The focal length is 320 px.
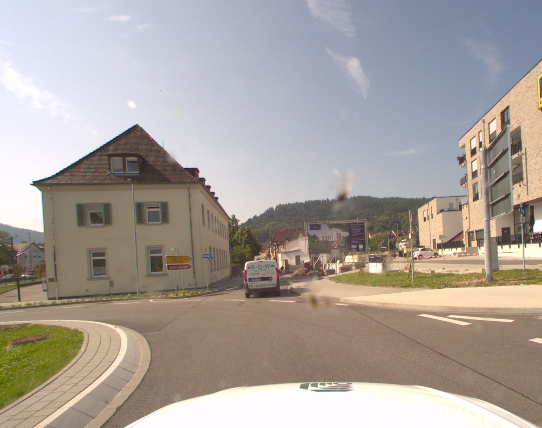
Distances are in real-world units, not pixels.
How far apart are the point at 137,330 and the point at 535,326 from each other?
8.80 metres

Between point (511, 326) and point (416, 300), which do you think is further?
point (416, 300)

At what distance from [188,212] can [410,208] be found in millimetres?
19248

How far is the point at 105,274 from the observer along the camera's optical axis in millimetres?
30011

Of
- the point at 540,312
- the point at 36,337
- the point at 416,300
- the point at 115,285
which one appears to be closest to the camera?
the point at 540,312

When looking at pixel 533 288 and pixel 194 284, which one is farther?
pixel 194 284

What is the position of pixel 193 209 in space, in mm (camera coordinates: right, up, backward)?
(-6043, 193, -27852)

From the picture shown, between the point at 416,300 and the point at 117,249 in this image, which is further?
the point at 117,249

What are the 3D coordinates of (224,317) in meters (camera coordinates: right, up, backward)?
(-1.30, -2.96, -9.33)

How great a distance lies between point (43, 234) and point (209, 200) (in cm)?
1309

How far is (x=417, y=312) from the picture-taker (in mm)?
8039

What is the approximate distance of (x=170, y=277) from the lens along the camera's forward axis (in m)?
27.1

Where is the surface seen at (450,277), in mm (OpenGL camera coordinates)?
(8226, -2834, -13464)

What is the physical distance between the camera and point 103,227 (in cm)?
2748

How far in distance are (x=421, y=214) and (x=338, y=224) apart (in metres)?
46.9

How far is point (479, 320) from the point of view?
6.43 meters

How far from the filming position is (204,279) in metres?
27.7

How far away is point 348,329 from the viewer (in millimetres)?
6694

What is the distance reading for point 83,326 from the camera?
848 centimetres

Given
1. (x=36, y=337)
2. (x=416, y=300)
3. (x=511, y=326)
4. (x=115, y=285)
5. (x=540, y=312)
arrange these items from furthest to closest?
1. (x=115, y=285)
2. (x=416, y=300)
3. (x=36, y=337)
4. (x=540, y=312)
5. (x=511, y=326)

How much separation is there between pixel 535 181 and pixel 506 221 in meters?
8.65

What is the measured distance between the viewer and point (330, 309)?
31.1 feet

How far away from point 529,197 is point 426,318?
30.9 metres
